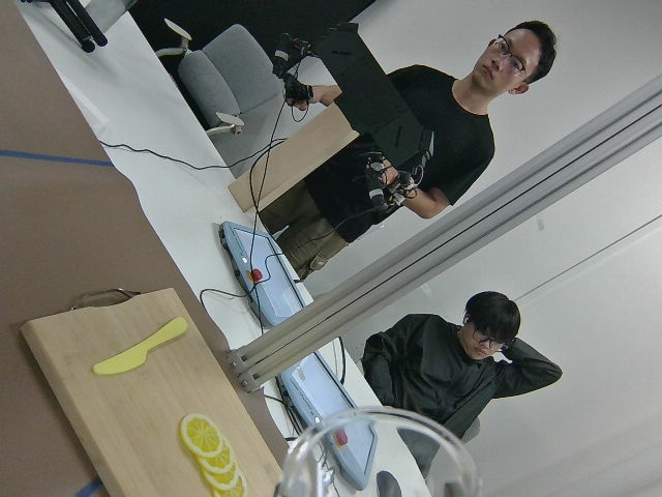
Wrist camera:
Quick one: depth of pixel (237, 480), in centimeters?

Roughly 57.4 cm.

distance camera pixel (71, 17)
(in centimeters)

108.7 cm.

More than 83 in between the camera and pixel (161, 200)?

nope

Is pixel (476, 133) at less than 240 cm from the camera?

yep

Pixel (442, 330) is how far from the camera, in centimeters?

Maybe 188.5 cm.

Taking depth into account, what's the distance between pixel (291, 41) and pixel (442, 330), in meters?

About 1.188 m.

